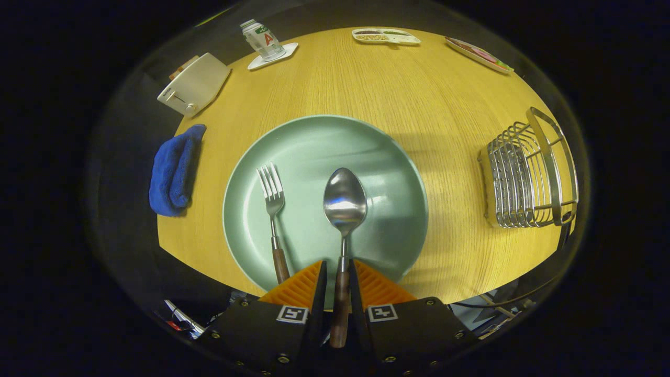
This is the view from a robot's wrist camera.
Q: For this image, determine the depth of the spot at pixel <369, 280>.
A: 0.108 meters
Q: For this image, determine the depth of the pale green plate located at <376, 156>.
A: 0.151 meters
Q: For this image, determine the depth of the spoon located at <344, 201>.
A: 0.151 meters
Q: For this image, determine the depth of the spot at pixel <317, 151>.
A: 0.174 meters
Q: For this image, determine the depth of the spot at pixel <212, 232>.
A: 0.196 meters
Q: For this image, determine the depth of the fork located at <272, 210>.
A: 0.168 meters
